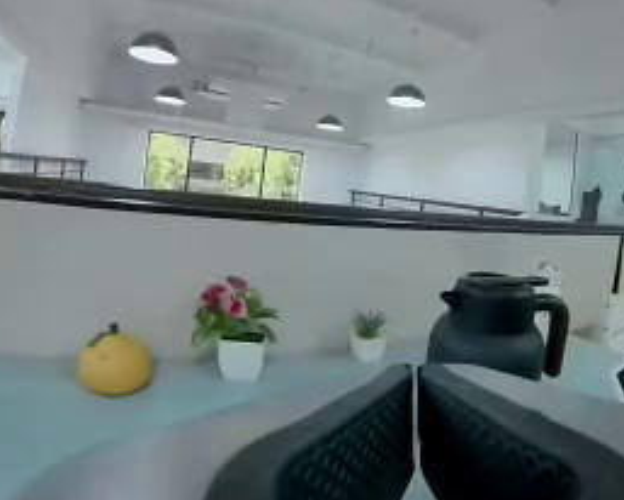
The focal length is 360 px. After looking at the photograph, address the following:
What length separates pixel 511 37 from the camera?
380.8 centimetres

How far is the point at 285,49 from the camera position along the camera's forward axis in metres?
5.138

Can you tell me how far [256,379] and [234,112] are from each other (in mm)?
5574

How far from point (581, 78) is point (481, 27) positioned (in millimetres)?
1808

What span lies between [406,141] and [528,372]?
18.258ft

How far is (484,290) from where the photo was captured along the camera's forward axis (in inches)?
14.00

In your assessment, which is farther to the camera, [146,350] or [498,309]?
[146,350]

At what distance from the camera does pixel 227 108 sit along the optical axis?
5501 millimetres

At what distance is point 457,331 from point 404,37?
5.319m

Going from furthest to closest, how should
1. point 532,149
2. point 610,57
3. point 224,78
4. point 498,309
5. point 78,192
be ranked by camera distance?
point 224,78, point 532,149, point 610,57, point 78,192, point 498,309

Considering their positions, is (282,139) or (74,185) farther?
(282,139)

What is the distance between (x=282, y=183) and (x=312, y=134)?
896 mm

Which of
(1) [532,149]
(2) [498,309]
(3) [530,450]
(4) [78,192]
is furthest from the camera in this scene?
(1) [532,149]

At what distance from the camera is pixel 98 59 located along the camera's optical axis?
496.0 cm

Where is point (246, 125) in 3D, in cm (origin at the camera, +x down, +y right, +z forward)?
(-190.9, -107.0, 558.9)

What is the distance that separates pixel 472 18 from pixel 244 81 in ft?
11.796

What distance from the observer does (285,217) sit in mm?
614

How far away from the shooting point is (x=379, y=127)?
5.548 meters

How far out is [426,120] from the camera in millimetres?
5268

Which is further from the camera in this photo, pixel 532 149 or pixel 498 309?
pixel 532 149

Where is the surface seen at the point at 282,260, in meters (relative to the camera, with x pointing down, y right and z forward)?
(0.018, -0.048, 0.624)

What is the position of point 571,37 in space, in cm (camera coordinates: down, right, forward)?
(-241.2, 290.2, 302.8)

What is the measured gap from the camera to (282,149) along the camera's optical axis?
5618 millimetres
